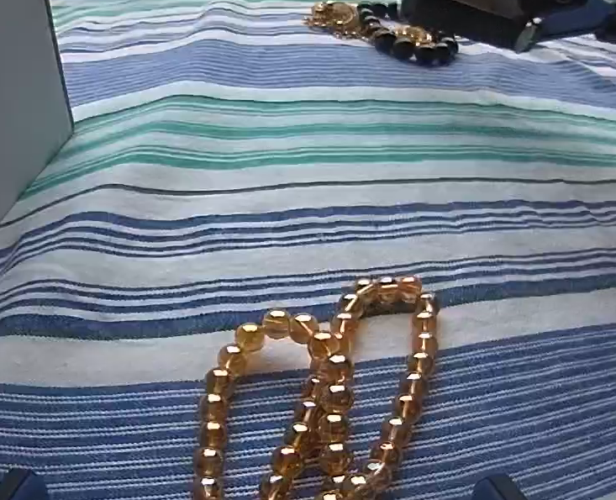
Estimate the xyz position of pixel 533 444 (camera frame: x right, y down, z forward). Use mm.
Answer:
(60, 48, 119)

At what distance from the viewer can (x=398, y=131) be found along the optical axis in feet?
0.71

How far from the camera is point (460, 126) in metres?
0.23

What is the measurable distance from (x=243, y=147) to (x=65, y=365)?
0.359 feet

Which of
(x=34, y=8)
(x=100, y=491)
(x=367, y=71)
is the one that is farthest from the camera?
(x=367, y=71)

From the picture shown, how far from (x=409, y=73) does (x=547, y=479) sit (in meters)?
0.21

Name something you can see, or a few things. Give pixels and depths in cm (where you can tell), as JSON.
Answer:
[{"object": "long amber bead necklace", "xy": [320, 450]}, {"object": "striped bedcover", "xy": [555, 181], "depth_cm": 20.5}]

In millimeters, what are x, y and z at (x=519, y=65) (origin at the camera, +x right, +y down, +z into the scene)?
(133, -119, 295)

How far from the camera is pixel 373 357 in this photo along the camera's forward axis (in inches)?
5.28

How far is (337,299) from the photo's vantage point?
14.7cm

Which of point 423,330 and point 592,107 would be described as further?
point 592,107

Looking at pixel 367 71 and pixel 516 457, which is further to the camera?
pixel 367 71

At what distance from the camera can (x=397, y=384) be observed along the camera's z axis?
0.13 metres

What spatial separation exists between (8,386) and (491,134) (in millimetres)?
214

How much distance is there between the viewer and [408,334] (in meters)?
0.14

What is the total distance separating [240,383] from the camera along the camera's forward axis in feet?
0.41

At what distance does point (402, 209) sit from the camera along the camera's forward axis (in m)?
0.18

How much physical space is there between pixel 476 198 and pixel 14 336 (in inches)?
6.37
